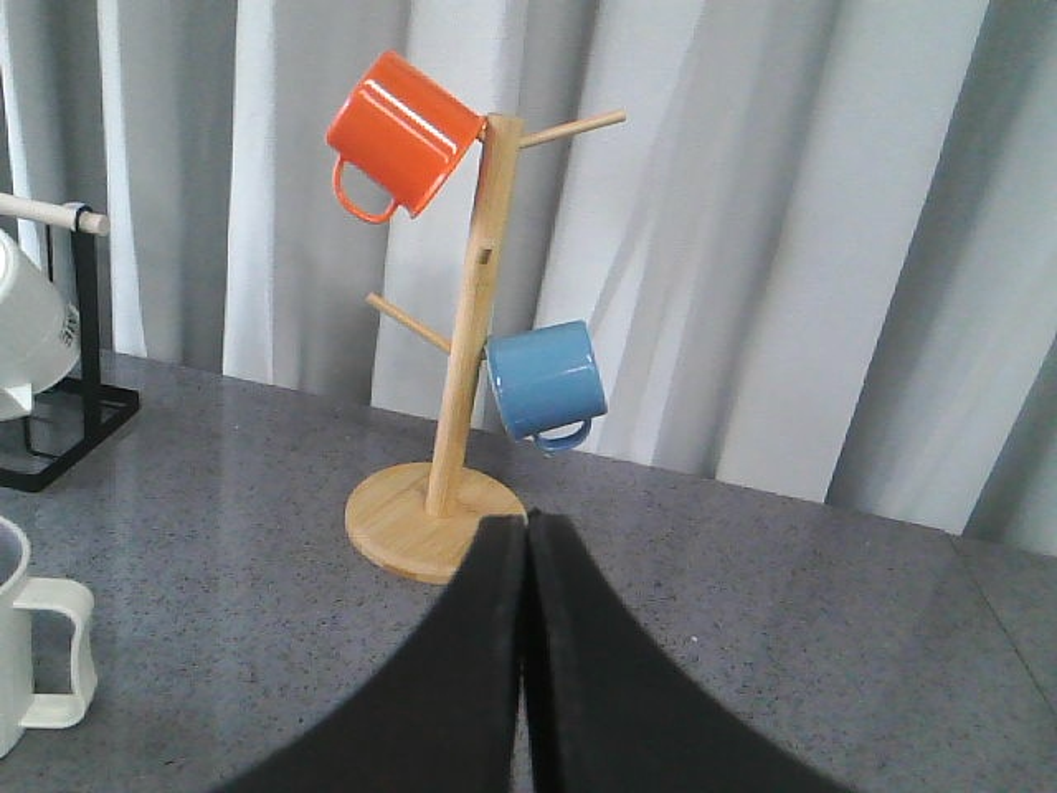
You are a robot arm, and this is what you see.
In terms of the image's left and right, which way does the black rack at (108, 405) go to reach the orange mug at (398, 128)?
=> right
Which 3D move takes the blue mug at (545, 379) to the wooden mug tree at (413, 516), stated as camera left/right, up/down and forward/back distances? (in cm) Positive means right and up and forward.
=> -9.1, -9.6, +5.4
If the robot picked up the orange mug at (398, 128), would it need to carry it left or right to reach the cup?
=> left
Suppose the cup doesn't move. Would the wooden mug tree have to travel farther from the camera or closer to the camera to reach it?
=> closer
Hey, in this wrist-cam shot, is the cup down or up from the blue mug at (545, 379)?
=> down
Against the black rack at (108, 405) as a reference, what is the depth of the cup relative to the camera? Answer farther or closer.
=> closer
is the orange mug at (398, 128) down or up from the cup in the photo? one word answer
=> up
